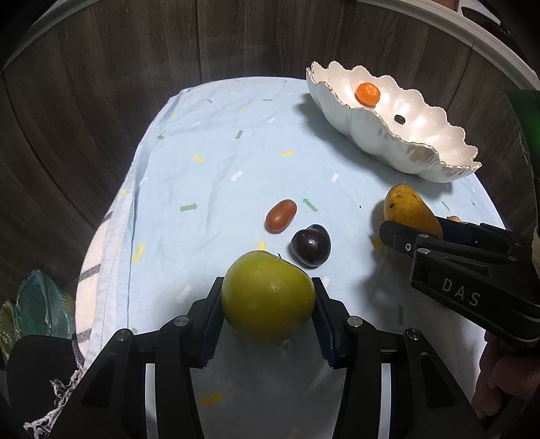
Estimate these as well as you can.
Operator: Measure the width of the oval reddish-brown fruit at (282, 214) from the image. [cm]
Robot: About 1.7 cm.
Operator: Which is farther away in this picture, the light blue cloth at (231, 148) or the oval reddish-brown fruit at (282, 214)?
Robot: Probably the light blue cloth.
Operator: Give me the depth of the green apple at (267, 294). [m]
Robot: Roughly 0.081 m.
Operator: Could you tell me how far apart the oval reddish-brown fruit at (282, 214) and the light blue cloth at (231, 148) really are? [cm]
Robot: approx 10.5 cm
